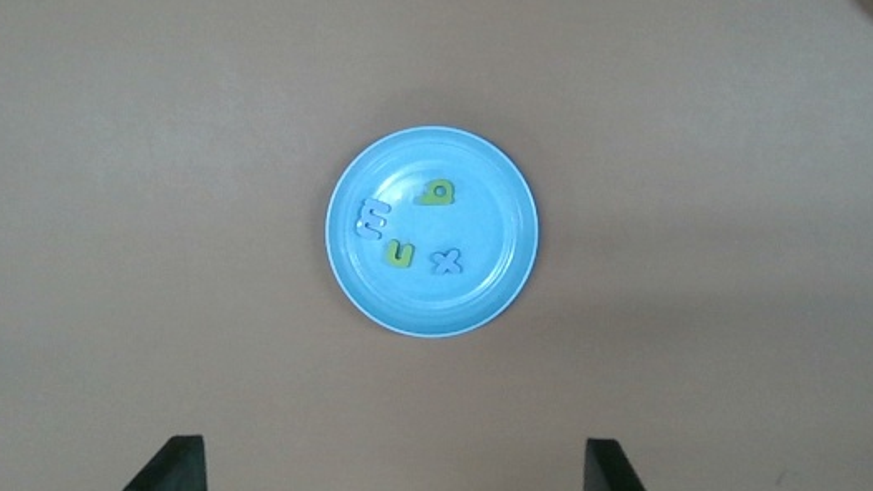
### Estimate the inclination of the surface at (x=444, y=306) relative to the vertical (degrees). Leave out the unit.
65

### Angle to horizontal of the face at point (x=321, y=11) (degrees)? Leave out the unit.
0

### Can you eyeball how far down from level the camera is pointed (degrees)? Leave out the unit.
84

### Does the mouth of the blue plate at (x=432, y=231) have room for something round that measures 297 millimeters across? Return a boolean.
False

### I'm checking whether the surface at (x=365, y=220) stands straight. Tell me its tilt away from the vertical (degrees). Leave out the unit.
85

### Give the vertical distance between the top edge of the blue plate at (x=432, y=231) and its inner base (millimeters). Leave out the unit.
19

